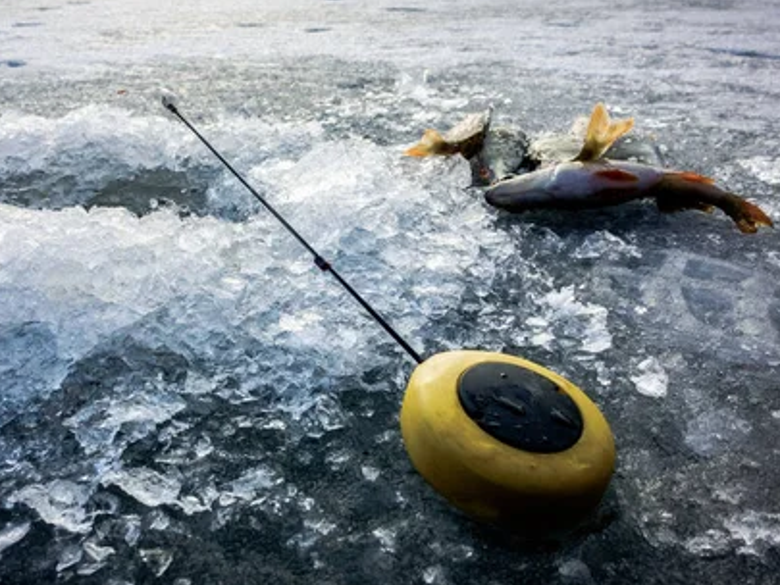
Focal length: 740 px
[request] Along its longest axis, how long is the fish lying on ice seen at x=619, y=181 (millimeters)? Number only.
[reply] 165
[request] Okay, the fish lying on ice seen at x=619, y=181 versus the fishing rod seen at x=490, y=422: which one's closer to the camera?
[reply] fishing rod
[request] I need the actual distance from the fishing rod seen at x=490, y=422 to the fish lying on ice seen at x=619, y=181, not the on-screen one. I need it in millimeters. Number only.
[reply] 256
